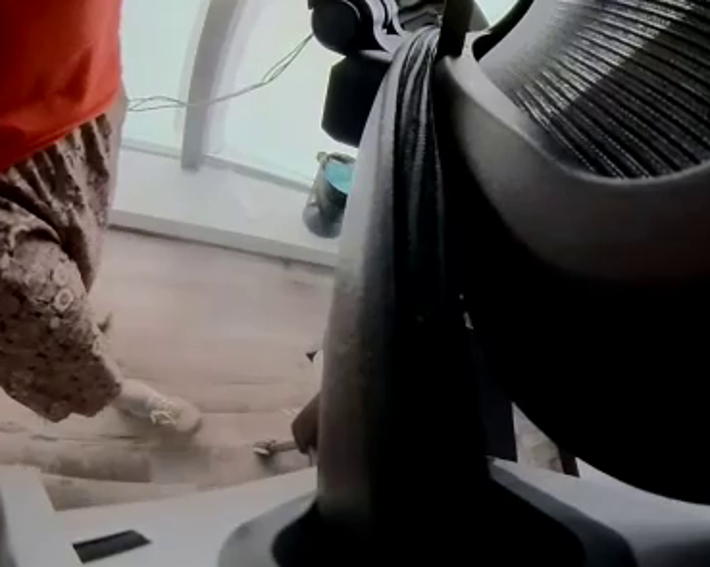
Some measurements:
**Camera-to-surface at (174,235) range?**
about 1.056 m

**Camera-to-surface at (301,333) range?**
about 1.090 m

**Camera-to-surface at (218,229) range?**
about 1.072 m

